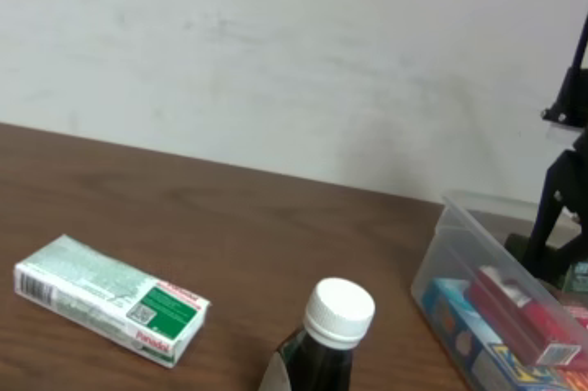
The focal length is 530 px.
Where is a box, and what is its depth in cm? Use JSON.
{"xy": [128, 306], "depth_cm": 33.3}
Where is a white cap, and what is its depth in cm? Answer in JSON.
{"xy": [339, 310], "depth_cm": 24.2}
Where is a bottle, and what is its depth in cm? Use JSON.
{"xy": [303, 390], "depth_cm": 25.9}
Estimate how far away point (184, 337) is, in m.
0.326
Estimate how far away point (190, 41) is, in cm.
54.3
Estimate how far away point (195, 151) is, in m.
0.613
